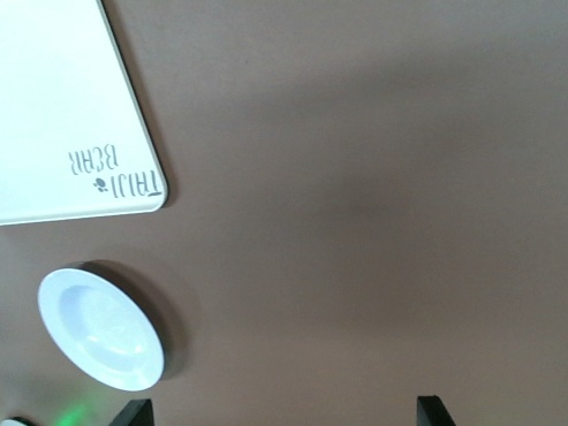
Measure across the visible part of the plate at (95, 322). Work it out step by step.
True size: about 21.7 cm
Opposite edges: (47, 276), (154, 382)
Size in the image = sqrt((154 - 47)^2 + (382 - 276)^2) = 151 px
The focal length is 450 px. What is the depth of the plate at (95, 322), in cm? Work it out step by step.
Distance = focal length * true size / size in the image = 450 * 21.7 / 151 = 64.7 cm
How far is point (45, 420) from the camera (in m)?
0.934
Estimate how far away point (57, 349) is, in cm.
78.4
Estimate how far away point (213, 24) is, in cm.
41.9
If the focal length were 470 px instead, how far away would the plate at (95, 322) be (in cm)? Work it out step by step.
Distance = focal length * true size / size in the image = 470 * 21.7 / 151 = 67.5 cm
